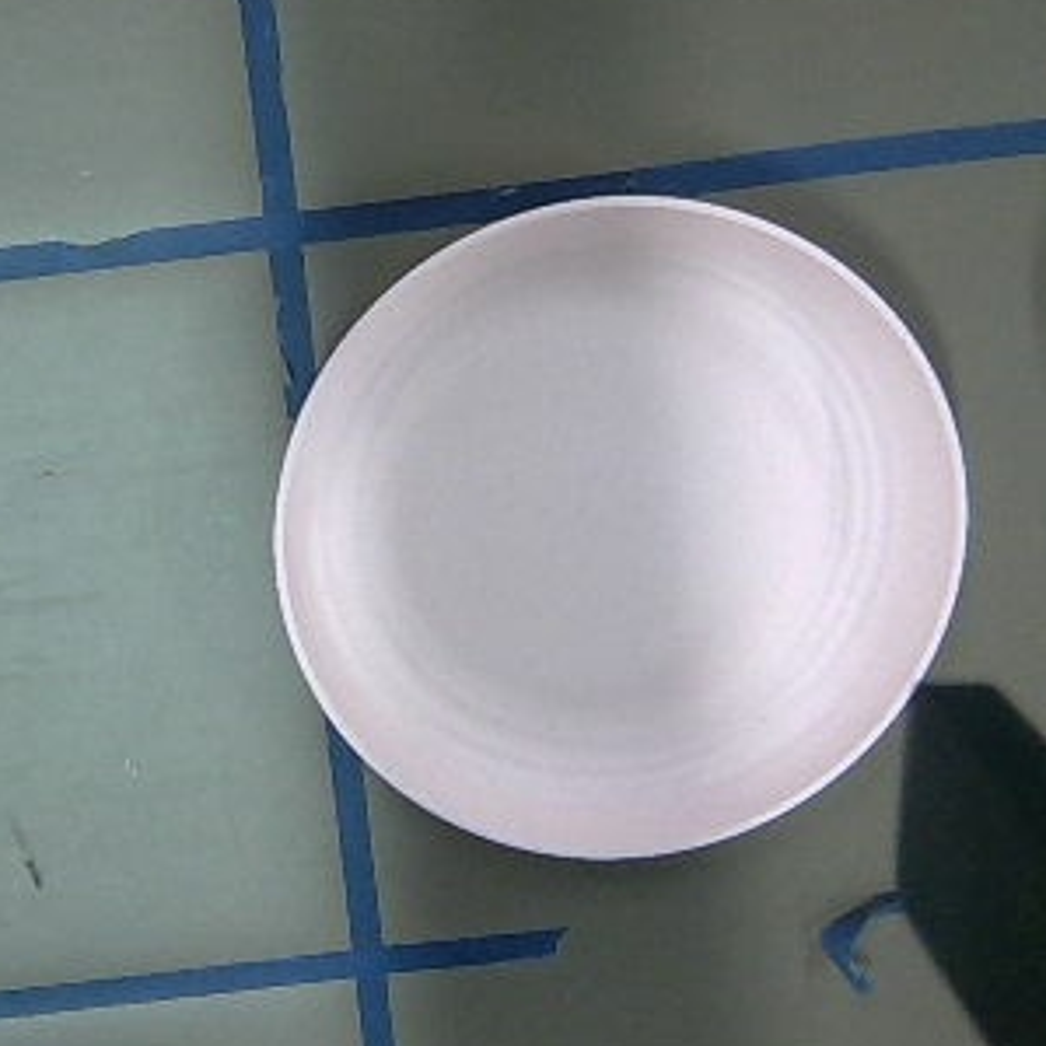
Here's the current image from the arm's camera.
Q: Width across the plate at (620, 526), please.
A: 19.9 cm
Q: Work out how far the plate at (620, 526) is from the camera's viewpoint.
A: 49.2 cm
